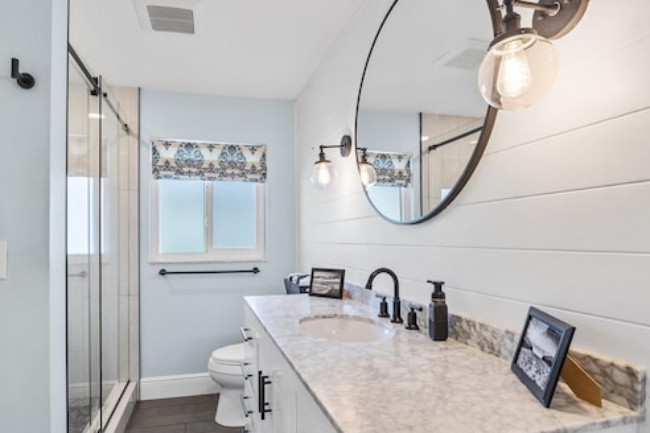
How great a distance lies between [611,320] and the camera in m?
0.80

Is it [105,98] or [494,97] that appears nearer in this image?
[494,97]

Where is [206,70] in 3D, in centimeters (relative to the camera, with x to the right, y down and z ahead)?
(-80, -97, 244)

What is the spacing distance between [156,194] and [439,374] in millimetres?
2437

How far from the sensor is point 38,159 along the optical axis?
3.28 feet

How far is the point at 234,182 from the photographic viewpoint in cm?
289

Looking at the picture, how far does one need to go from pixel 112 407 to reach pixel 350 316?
1671 mm

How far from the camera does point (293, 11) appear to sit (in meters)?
1.90

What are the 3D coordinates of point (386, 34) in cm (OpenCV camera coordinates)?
(25, -77, 164)

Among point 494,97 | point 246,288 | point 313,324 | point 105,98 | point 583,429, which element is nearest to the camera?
point 583,429

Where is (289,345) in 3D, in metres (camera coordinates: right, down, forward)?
(-0.11, 0.38, 1.05)

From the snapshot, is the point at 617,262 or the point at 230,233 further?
the point at 230,233

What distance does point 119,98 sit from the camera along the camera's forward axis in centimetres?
258

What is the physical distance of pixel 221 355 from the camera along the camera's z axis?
7.18 ft

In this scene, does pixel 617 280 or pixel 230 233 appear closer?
pixel 617 280

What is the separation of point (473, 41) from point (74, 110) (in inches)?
62.0

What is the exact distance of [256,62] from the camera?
7.81 feet

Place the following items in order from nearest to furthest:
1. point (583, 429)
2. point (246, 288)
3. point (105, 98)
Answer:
point (583, 429)
point (105, 98)
point (246, 288)

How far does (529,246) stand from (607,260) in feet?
0.60

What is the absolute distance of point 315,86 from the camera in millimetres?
2556

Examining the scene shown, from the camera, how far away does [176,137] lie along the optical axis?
2.71 m

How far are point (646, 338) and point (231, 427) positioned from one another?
2112 mm

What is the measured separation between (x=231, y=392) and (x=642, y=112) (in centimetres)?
231
